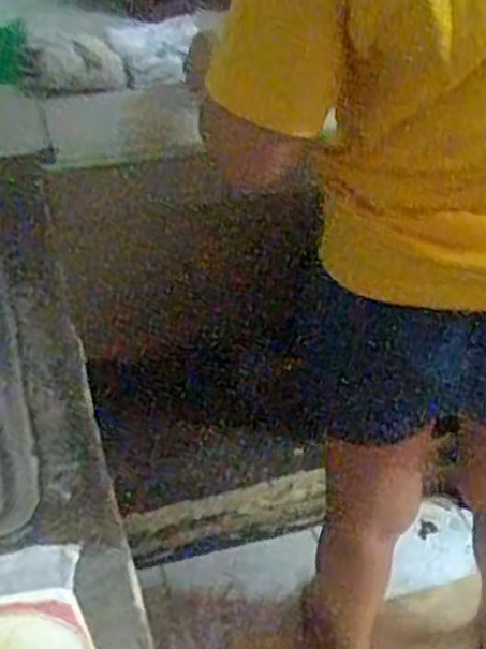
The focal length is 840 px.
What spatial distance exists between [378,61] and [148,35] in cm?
52.2

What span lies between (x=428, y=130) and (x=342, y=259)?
16.6cm

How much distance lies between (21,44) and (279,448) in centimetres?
86.8

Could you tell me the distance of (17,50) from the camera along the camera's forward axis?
1051 mm

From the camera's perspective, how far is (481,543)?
1.353 metres

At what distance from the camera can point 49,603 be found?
0.518 meters

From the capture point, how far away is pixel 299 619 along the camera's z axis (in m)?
1.490

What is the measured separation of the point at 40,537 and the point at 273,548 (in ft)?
3.585

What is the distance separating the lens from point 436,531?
5.315 feet

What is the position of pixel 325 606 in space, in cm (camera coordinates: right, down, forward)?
(15.1, 51.3, 150.8)

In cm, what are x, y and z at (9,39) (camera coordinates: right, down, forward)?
(-27.7, -33.9, 104.5)

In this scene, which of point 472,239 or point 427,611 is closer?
point 472,239

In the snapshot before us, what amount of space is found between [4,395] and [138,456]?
3.052 ft

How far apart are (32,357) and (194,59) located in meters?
0.519

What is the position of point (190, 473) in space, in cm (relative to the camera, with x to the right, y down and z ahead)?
(-9.7, 28.3, 159.6)

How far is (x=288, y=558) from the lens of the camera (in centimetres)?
160.3

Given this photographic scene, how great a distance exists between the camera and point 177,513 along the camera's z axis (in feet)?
5.198

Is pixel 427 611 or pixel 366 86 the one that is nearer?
pixel 366 86

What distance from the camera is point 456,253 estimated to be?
800mm

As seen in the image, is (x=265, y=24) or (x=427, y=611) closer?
(x=265, y=24)

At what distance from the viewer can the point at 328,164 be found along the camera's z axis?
787 mm
